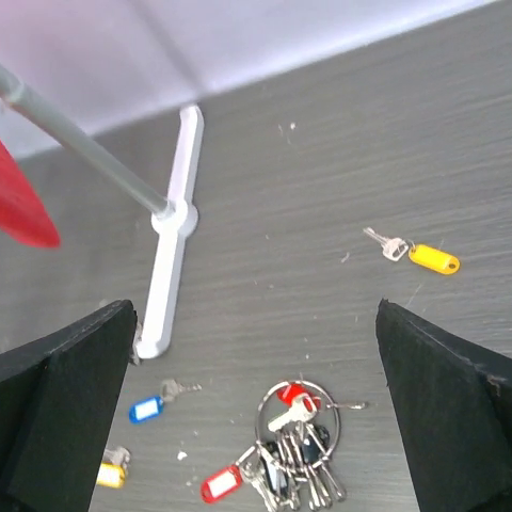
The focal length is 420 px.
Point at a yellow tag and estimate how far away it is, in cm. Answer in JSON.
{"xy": [428, 256], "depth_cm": 40.6}
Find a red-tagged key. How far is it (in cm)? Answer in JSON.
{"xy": [226, 480], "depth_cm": 40.6}
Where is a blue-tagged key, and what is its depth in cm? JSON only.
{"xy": [148, 410], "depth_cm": 47.3}
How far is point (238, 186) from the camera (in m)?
0.552
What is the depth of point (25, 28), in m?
0.588
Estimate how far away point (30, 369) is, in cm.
8.6
